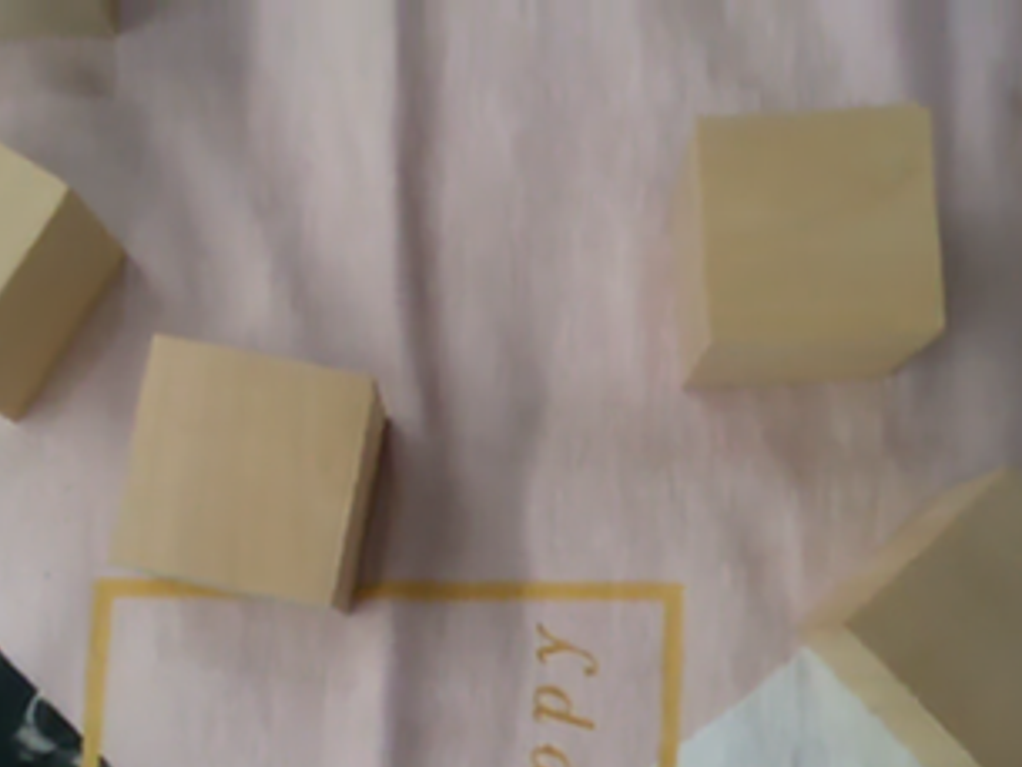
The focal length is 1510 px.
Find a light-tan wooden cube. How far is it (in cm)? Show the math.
Position in the image: (263, 423)
Edges: (132, 452), (370, 495)
Apparent span = √((370 − 132)² + (495 − 452)²) = 242 px
Actual span ≈ 6.1 cm
Depth = focal length × actual span / apparent span = 1510 × 6.1 / 242 = 38.1 cm
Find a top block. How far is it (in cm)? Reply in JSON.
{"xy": [805, 199], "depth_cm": 38.9}
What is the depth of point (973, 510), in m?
0.384
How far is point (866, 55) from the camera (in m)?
0.450
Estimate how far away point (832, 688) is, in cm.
43.9
